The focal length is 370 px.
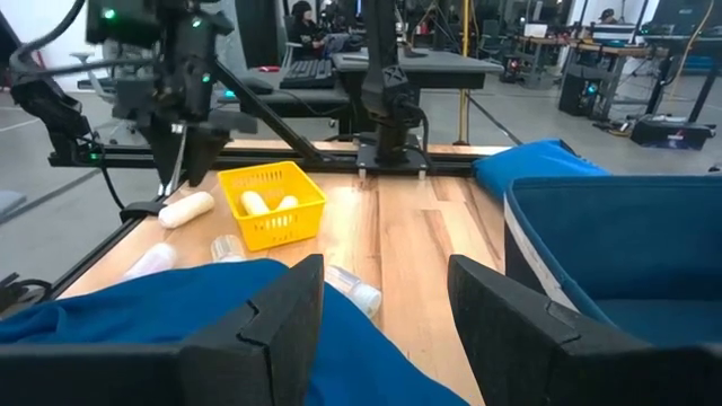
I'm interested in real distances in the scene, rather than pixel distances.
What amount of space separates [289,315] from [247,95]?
61.5cm

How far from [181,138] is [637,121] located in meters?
4.395

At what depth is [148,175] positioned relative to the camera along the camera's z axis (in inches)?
26.97

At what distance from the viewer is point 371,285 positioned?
15.85 inches

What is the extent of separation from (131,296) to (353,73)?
2.803ft

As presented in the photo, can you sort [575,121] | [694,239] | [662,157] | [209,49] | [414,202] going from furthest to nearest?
[575,121]
[662,157]
[414,202]
[209,49]
[694,239]

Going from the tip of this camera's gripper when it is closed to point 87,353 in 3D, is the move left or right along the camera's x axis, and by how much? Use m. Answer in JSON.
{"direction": "left", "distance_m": 0.036}

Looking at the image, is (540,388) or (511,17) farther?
(511,17)

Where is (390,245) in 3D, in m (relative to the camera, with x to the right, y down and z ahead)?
(0.042, 0.052, 0.474)

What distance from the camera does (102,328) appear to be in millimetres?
241

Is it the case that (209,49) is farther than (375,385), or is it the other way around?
(209,49)

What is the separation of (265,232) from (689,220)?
451mm

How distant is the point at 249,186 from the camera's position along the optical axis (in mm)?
548

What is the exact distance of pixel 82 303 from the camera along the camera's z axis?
27.7 centimetres

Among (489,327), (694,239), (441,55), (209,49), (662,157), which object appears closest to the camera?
(489,327)

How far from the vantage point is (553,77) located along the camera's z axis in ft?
17.304

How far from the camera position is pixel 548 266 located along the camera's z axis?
0.756 feet

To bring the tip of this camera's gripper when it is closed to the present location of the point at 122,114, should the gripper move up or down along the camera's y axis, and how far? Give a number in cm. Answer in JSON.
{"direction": "up", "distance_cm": 12.2}

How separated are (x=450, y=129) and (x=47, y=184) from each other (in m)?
3.288

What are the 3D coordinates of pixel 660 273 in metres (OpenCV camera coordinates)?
(0.306, 0.069, 0.365)

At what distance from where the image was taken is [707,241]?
358mm

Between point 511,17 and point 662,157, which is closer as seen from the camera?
point 662,157

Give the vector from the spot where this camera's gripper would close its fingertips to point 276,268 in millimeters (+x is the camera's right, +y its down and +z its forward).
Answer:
(-75, 32, 180)

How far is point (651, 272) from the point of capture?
36.5 centimetres

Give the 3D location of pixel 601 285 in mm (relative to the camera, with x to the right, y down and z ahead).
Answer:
(248, 82, 368)

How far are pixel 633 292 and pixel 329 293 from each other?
12.62 inches

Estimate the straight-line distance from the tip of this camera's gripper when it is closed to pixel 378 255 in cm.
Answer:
34.7
